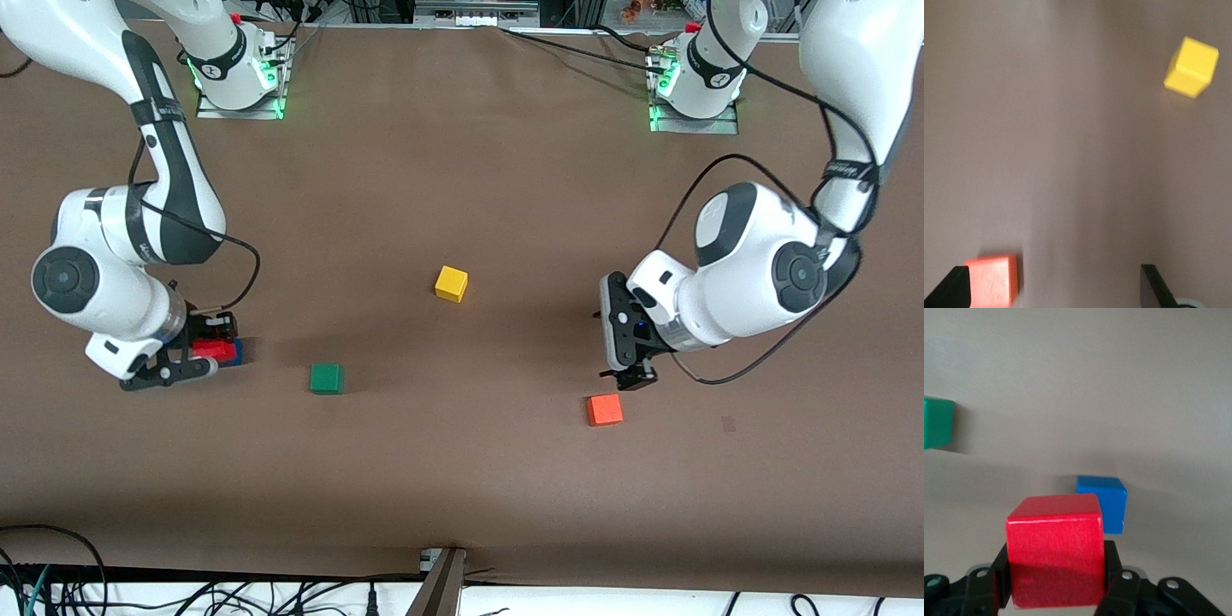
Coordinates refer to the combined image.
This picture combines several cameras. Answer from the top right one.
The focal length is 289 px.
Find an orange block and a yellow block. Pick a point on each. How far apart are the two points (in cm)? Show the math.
Orange block: pixel (991, 281), depth ≈ 30.5 cm
Yellow block: pixel (1191, 68), depth ≈ 35.8 cm
Difference in the image plane ≈ 33.7 cm
Depth difference = 35.8 - 30.5 = 5.3 cm
Total distance = √(difference in the image plane² + depth difference²) = √(33.7² + 5.3²) = 34.1 cm
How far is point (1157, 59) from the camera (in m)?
0.428
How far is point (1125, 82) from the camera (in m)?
0.417
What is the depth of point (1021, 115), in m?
0.397
